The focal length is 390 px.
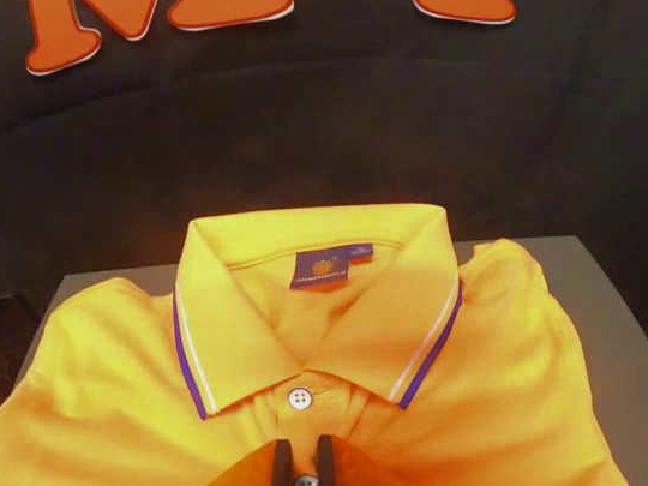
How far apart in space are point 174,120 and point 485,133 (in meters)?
0.473

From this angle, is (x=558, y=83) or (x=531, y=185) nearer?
(x=558, y=83)

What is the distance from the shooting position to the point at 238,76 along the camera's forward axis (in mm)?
467

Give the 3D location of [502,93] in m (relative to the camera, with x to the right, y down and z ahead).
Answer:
(0.277, -0.276, 0.515)

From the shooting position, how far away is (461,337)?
0.601ft

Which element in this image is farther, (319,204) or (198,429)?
(319,204)

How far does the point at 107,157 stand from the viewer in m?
0.515

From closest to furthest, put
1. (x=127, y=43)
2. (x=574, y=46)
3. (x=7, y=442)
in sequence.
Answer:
(x=7, y=442), (x=127, y=43), (x=574, y=46)

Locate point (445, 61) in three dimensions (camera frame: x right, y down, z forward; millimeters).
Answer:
(176, -305, 480)

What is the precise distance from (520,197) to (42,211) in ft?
2.876

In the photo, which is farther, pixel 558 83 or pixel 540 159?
pixel 540 159

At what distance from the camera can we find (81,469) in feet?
0.399

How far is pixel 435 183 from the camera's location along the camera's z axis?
0.630 metres

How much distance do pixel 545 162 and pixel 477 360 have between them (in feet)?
1.954

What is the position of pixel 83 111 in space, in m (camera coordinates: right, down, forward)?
(-0.340, -0.232, 0.448)

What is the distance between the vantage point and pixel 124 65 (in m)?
0.416

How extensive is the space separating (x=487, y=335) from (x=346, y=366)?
0.077 m

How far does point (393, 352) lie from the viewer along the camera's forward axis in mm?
173

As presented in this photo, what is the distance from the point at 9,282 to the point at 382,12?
94.3cm

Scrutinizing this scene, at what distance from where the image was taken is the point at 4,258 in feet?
2.013

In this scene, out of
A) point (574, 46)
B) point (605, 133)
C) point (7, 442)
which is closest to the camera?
point (7, 442)

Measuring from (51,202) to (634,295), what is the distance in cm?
138.2

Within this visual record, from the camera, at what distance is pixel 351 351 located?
0.174 metres
